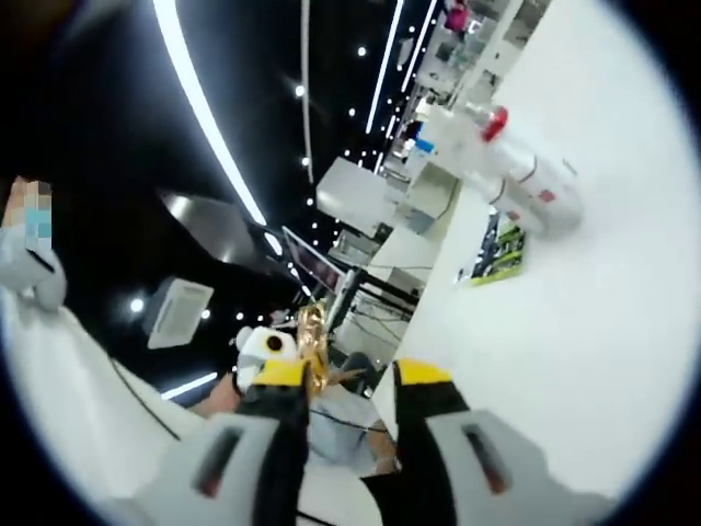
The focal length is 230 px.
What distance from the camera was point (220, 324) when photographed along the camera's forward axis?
12.580 ft

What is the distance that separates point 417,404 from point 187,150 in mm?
2579

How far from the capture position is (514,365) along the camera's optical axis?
162 mm

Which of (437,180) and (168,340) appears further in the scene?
(437,180)

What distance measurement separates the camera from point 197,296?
242.3cm

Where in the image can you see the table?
[592,351]

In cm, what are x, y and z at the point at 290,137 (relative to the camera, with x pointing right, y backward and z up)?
(-98.4, -320.7, 196.4)

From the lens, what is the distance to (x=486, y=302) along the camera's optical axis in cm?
26.8

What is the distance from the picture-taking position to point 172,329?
2.093 meters

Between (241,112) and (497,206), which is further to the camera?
(241,112)

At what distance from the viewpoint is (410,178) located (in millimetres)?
3653

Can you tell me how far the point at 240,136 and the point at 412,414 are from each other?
10.118 feet

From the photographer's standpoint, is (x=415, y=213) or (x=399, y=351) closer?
(x=399, y=351)

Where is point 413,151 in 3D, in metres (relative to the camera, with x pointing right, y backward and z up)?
(0.924, -3.112, 1.641)

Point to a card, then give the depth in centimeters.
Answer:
(498, 250), 28.7 centimeters

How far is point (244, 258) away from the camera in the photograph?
928mm

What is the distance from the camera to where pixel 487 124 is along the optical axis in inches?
6.27

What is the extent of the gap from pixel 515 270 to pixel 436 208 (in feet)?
12.013

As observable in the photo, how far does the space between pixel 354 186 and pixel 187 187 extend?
3.403m
